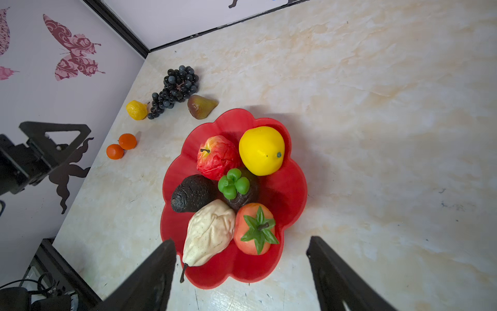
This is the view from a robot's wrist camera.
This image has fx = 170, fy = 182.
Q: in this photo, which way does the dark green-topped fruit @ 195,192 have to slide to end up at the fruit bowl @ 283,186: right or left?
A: Right
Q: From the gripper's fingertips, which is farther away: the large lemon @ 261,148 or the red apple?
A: The red apple
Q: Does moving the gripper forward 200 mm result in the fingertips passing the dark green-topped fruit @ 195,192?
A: Yes
